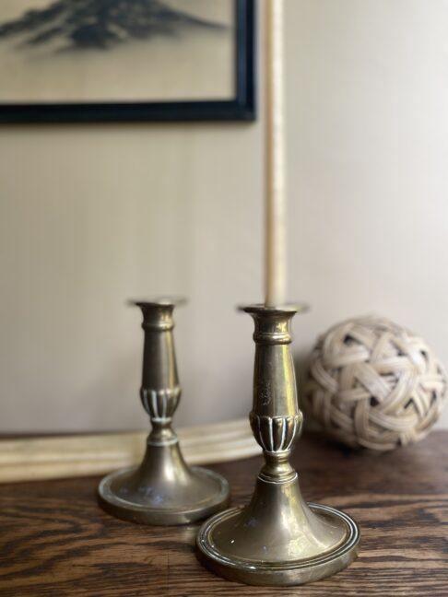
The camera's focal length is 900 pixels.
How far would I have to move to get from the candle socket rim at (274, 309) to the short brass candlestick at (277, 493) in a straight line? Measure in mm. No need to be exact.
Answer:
127
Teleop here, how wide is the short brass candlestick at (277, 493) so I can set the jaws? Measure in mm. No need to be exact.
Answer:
97
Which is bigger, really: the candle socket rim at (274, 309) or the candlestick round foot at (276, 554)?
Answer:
candlestick round foot
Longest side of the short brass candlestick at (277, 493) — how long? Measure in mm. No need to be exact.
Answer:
186
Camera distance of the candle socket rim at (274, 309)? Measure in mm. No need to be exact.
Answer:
592
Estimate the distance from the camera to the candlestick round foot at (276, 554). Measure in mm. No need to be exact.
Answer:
591
